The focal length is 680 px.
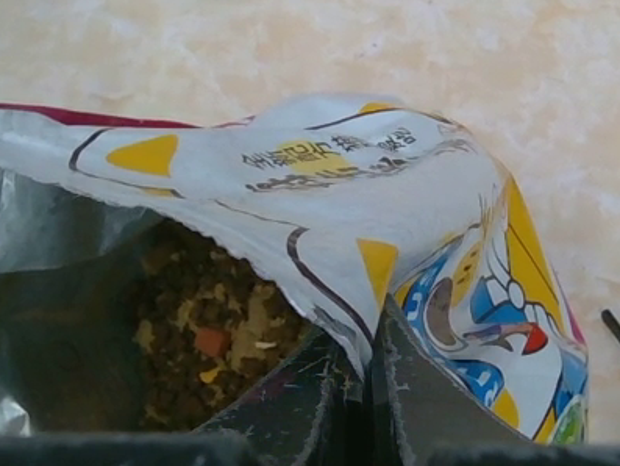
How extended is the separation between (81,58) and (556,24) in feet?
1.096

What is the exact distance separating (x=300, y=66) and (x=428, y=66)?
0.089 metres

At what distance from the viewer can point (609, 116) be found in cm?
45.1

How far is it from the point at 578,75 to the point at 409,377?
42.7 cm

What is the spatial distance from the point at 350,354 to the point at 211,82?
1.257ft

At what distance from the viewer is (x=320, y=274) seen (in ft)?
0.380

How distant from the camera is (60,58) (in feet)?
1.537

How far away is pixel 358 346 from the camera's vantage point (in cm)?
10.8

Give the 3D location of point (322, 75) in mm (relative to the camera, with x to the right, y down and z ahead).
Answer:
(10, -108, 463)

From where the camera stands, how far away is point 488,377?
18.1 centimetres

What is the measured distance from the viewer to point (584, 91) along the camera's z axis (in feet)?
1.496

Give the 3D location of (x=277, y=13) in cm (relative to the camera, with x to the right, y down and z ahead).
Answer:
(-2.2, -15.5, 47.6)

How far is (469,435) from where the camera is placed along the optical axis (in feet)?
0.244

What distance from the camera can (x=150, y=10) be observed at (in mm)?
479

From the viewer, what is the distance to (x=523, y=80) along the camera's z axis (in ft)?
1.507

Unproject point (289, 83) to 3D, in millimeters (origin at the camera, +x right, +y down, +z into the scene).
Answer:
(-13, -102, 461)

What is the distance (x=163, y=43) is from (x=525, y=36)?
0.255m

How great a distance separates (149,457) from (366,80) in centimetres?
44.5
